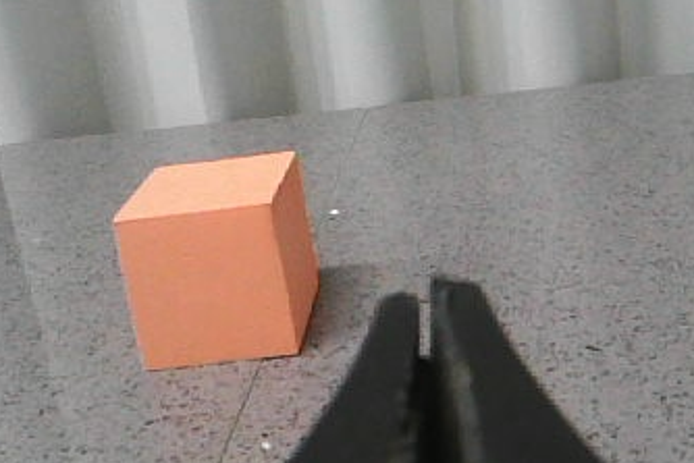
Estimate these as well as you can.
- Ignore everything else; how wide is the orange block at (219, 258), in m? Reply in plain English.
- The real width of the orange block at (219, 258) is roughly 0.080 metres.
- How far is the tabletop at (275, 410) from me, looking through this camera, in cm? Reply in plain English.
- In camera coordinates, the tabletop at (275, 410) has a depth of 35.4 centimetres.
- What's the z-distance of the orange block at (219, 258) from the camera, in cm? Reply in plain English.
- From where the picture was taken, the orange block at (219, 258) is about 38.2 centimetres away.
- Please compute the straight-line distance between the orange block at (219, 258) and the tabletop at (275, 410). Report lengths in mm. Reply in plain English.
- A string stretched from the orange block at (219, 258) to the tabletop at (275, 410) would measure 61 millimetres.
